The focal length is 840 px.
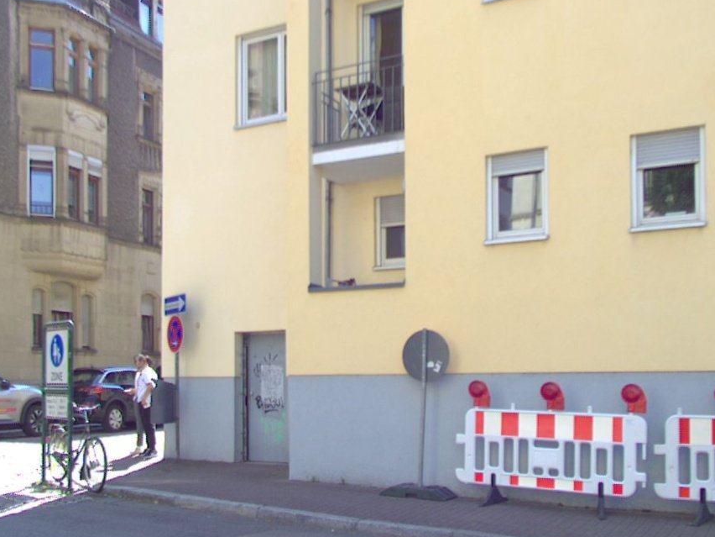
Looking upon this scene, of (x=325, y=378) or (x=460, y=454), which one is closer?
(x=460, y=454)

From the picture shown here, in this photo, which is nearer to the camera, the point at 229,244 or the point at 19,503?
the point at 19,503

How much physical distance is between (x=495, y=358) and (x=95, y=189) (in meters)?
17.8

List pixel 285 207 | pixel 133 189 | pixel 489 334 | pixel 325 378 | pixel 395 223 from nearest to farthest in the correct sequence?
pixel 489 334 → pixel 325 378 → pixel 395 223 → pixel 285 207 → pixel 133 189

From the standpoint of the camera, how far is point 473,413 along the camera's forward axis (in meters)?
9.62

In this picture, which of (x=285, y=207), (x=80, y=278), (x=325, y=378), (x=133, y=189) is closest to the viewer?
(x=325, y=378)

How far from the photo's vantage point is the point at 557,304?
30.7 feet

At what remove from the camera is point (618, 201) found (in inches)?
363

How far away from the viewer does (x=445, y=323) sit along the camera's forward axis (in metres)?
9.97

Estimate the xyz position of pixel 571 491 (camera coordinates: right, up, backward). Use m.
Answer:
(2.25, -2.29, -8.77)

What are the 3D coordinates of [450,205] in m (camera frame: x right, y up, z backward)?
(1.09, 0.71, -10.10)

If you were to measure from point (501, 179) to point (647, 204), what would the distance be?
1.68 m

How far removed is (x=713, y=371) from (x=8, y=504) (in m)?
7.86

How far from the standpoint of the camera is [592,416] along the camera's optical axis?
28.7 feet

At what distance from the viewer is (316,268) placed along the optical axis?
11.1 m

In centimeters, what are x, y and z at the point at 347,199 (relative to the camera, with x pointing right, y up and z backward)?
(-15, 96, -1227)

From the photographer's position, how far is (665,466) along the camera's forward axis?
8672mm

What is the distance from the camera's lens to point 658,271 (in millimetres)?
8953

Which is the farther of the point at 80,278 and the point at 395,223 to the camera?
the point at 80,278

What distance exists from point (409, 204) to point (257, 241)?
3.40 metres

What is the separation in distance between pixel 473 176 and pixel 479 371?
7.29ft

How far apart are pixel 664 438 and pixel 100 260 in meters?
18.8

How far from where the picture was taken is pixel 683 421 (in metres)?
8.21
